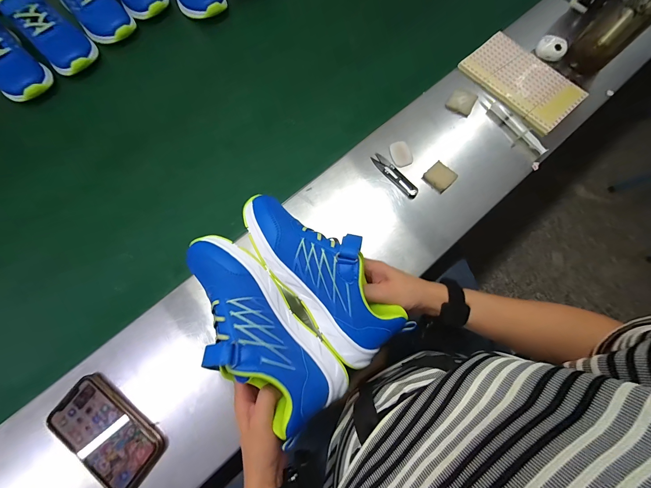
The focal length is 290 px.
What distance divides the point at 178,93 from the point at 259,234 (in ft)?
1.52

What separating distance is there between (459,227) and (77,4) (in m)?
0.87

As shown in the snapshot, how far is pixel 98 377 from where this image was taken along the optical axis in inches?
16.15

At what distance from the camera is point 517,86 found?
21.51 inches

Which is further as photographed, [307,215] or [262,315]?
[307,215]

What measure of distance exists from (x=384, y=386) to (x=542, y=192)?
1.20m

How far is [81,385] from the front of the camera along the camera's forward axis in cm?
40.6

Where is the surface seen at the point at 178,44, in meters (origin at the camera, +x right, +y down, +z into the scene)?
(-0.323, -0.437, 0.633)

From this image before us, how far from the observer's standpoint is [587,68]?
1.846 feet

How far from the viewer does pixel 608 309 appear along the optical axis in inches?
47.69

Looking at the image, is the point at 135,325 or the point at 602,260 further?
the point at 602,260

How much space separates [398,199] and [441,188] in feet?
0.25

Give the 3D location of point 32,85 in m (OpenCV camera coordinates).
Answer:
(-0.563, -0.304, 0.553)

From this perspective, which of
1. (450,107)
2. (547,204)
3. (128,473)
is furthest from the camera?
(547,204)

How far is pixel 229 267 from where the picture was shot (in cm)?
31.6

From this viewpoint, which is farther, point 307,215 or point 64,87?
point 64,87

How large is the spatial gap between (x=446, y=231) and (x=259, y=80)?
48.0cm

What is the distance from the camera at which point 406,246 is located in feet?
1.53

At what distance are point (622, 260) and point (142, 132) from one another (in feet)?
5.99

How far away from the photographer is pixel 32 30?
0.56 metres

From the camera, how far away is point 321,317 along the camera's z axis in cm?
32.3

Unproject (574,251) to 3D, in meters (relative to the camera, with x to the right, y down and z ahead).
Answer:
(1.051, 0.031, 1.218)

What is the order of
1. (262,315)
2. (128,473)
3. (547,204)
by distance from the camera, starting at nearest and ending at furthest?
(262,315)
(128,473)
(547,204)
